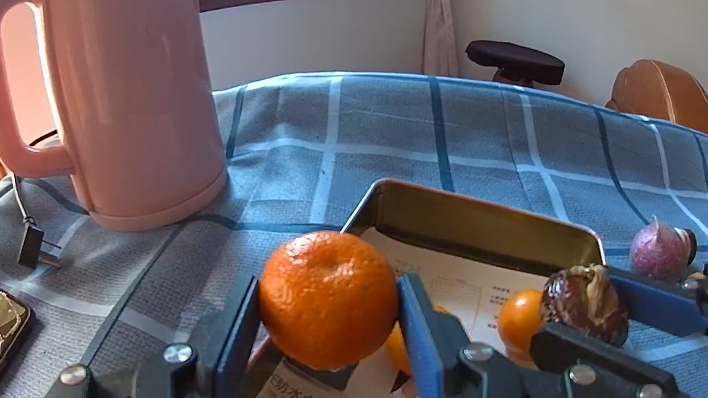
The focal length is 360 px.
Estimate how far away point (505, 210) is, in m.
0.20
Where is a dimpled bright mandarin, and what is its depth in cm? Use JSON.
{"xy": [328, 299], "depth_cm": 10.0}
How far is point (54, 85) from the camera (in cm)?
19.5
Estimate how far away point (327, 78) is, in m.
0.37
